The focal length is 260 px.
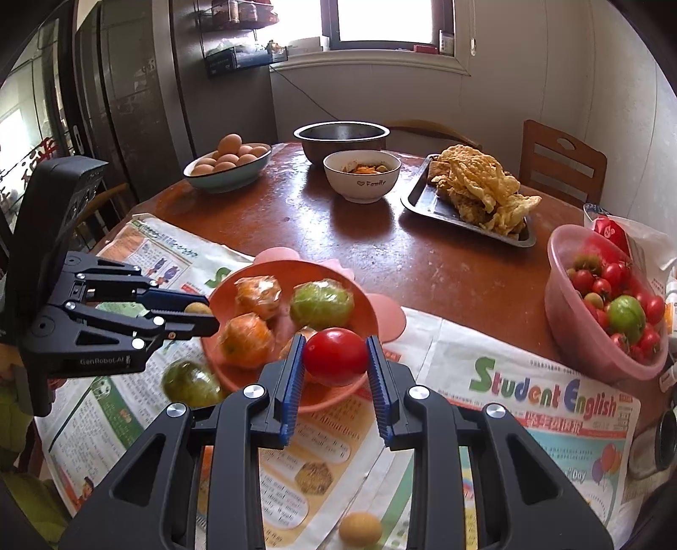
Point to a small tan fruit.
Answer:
(359, 528)

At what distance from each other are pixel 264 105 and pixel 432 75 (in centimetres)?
76.1

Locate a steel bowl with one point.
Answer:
(342, 139)

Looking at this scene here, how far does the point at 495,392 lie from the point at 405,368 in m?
0.132

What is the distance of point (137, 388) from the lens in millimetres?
174

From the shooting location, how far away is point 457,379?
0.584 ft

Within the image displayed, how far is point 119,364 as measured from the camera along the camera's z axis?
0.094 metres

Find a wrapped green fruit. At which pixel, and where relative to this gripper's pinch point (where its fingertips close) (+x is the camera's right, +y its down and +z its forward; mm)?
[191,383], offset (-100, 35, 19)

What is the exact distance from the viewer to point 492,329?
21.0 cm

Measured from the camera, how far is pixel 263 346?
17.6 centimetres

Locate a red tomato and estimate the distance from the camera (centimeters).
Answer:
(336, 356), 10.4 centimeters

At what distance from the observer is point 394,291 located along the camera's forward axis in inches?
9.87

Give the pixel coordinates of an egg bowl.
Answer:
(245, 172)

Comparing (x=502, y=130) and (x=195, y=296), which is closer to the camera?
(x=195, y=296)

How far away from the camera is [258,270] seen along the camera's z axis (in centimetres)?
24.5

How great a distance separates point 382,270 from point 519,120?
110.1 cm

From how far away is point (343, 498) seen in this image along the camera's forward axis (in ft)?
0.407

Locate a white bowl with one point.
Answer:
[364, 187]

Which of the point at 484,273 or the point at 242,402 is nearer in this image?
the point at 242,402

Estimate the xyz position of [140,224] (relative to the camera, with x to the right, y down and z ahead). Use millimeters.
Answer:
(-354, -101, 367)

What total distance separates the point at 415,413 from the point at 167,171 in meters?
1.025

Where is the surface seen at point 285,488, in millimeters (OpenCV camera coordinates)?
(-33, 139, 129)

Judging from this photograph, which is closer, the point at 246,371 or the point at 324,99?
the point at 246,371
